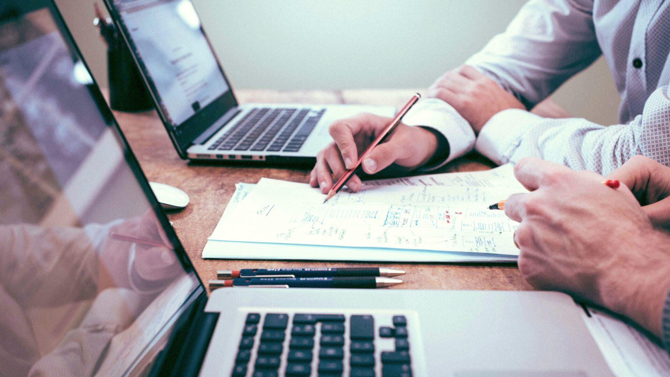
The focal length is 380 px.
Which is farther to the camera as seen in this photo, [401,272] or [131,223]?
[401,272]

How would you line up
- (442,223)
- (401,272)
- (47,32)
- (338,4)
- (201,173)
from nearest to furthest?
1. (47,32)
2. (401,272)
3. (442,223)
4. (201,173)
5. (338,4)

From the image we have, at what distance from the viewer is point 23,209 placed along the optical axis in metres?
0.23

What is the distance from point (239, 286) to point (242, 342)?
0.10m

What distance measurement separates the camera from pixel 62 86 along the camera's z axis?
27 centimetres

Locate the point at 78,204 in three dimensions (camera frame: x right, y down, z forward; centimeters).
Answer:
(-18, 1, 26)

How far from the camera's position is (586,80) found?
5.78ft

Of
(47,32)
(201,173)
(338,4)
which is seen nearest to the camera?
(47,32)

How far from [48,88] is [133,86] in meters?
0.78

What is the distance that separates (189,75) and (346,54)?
4.15 ft

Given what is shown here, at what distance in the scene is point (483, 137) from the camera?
0.70 m

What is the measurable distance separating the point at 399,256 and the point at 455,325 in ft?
0.40

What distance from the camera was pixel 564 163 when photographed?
23.3 inches

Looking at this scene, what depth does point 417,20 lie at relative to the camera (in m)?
1.80

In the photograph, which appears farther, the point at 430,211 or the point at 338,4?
the point at 338,4

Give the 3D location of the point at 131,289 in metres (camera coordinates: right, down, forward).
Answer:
(-0.16, 0.08, 0.30)

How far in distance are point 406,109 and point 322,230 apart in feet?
0.82

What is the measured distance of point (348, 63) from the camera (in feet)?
6.35

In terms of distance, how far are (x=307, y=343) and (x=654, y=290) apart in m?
0.29

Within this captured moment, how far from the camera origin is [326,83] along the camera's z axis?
6.54 feet

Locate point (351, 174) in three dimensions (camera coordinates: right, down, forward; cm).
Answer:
(3, -2, 57)

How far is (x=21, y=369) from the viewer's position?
9.1 inches

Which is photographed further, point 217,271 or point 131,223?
point 217,271
